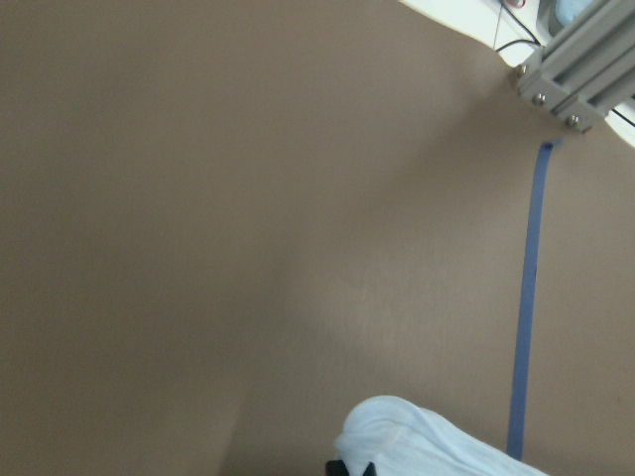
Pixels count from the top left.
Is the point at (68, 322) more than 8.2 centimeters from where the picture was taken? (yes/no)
yes
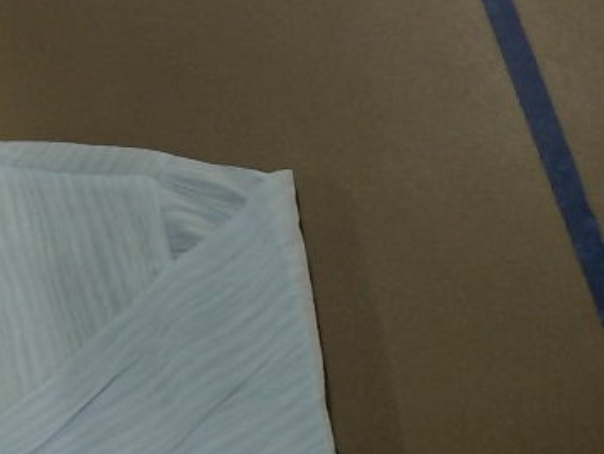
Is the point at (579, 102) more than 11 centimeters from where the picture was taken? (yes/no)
yes
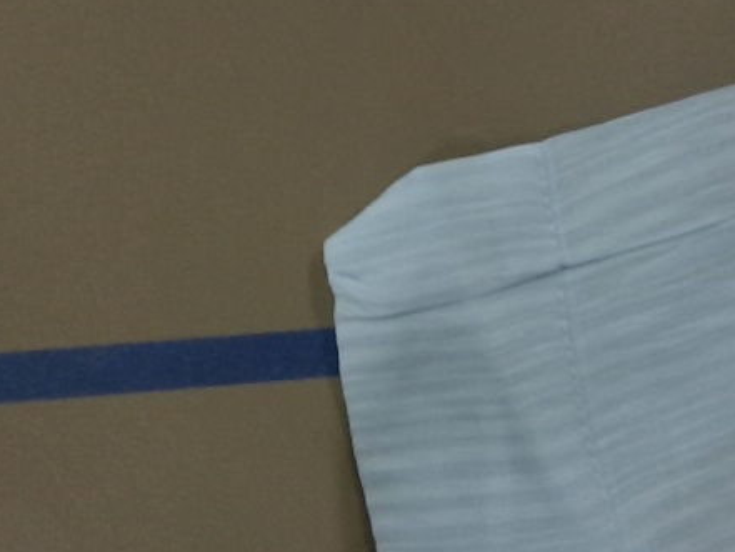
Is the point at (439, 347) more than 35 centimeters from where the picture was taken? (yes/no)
no
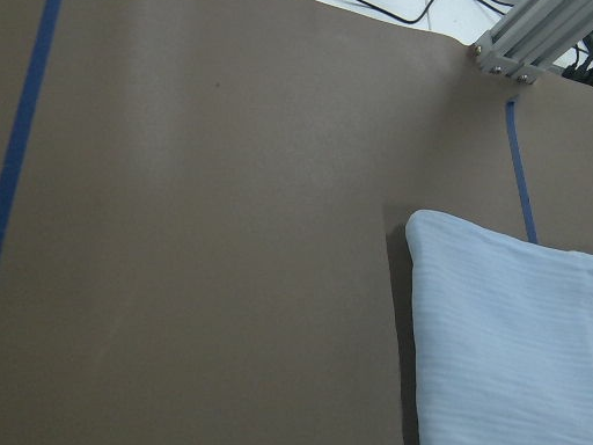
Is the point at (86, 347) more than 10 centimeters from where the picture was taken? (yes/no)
yes
